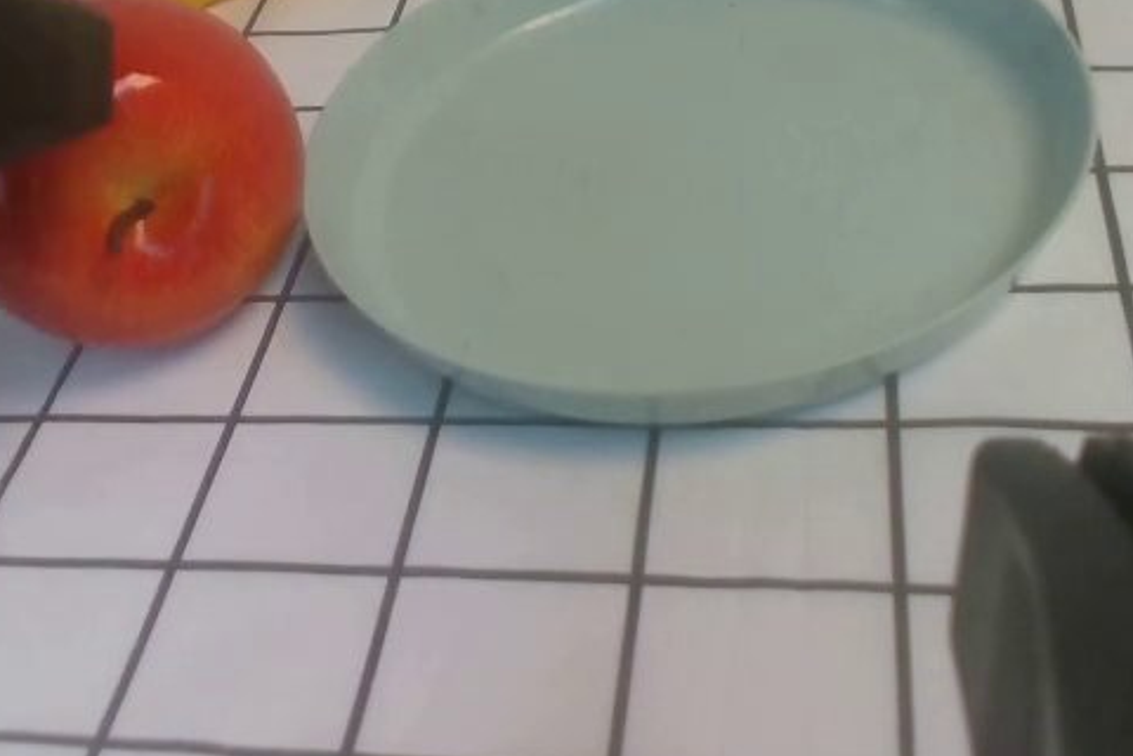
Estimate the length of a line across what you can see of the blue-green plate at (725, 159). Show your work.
Physical span ≈ 18.7 cm
Opposite edges: (309, 195), (1093, 142)
Apparent span = √((1093 - 309)² + (195 - 142)²) = 786 px
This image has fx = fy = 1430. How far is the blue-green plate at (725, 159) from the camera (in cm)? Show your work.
Depth = focal length × physical span / apparent span = 1430 × 18.7 / 786 = 34.0 cm
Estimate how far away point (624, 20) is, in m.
0.419
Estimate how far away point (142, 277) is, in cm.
31.9
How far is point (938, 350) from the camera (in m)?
0.306
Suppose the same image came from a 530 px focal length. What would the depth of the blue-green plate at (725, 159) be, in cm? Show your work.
Depth = focal length × physical span / apparent span = 530 × 18.7 / 786 = 12.6 cm
